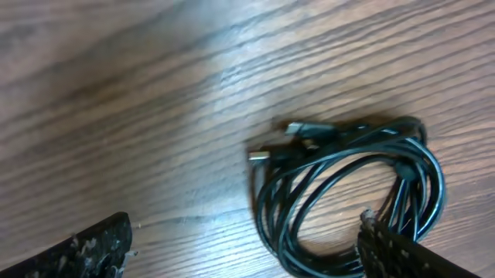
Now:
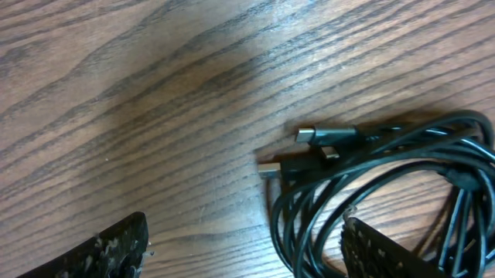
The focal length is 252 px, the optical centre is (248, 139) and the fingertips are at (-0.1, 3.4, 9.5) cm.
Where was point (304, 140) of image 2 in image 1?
[292, 132]
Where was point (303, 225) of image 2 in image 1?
[284, 208]
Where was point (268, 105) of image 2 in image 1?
[261, 101]
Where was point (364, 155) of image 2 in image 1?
[339, 147]
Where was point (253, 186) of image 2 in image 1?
[241, 172]
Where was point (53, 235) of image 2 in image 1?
[37, 217]
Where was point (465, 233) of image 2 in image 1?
[404, 214]
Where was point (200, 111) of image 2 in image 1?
[201, 102]
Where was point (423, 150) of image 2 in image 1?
[380, 145]
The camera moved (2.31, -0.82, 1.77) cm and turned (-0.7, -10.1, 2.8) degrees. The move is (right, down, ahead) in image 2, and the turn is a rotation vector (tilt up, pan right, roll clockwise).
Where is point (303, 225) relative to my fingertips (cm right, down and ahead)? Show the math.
In image 1: (284, 208)
Lens distortion: small
Without the rotation = (284, 208) rotated by (0.7, 10.1, -2.8) degrees = (334, 205)
Parallax in x = 334 - 303 = 31 px
Pixels from centre = 334 - 248 = 86 px
Depth = (focal length × move right - pixels from centre × move ahead) / parallax = (252 × 2.31 - 86 × 1.77) / 31 = (582.12 - 152.22) / 31 = 429.9 / 31 = 13.9 cm
Right of the camera = (x - centre x) × depth / focal length = (303 - 248) × 13.9 / 252 = 3.0 cm
Down from the camera = (y - centre y) × depth / focal length = (225 - 139) × 13.9 / 252 = 4.7 cm
From the fingertips = (right, down, depth) - fingertips = (3.0, 4.7, 13.9) - (-0.1, 3.4, 9.5) = (3.1, 1.3, 4.4) cm
Would closing now pinch that exact spot? no
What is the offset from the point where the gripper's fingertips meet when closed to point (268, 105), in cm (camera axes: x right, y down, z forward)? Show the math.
In image 1: (261, 101)
Lens distortion: small
Without the rotation = (261, 101) rotated by (0.7, 10.1, -2.8) degrees = (304, 95)
Parallax in x = 304 - 268 = 36 px
Pixels from centre = 304 - 248 = 56 px
Depth = (focal length × move right - pixels from centre × move ahead) / parallax = (252 × 2.31 - 56 × 1.77) / 36 = (582.12 - 99.12) / 36 = 483 / 36 = 13.4 cm
Right of the camera = (x - centre x) × depth / focal length = (268 - 248) × 13.4 / 252 = 1.1 cm
Down from the camera = (y - centre y) × depth / focal length = (105 - 139) × 13.4 / 252 = -1.8 cm
From the fingertips = (right, down, depth) - fingertips = (1.1, -1.8, 13.4) - (-0.1, 3.4, 9.5) = (1.2, -5.2, 3.9) cm
Would closing now pinch that exact spot? no
